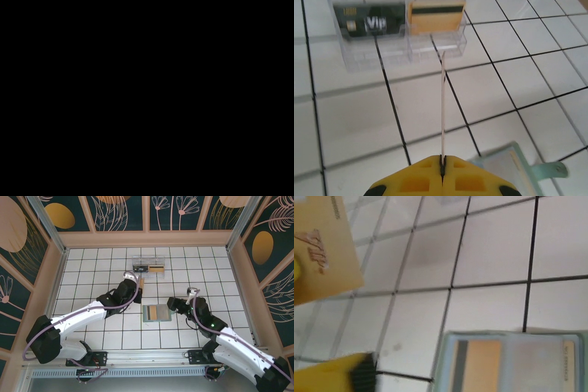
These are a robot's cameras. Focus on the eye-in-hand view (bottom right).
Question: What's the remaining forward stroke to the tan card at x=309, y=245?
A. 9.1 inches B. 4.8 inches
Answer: B

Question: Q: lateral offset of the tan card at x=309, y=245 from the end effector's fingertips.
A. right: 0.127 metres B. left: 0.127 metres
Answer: B

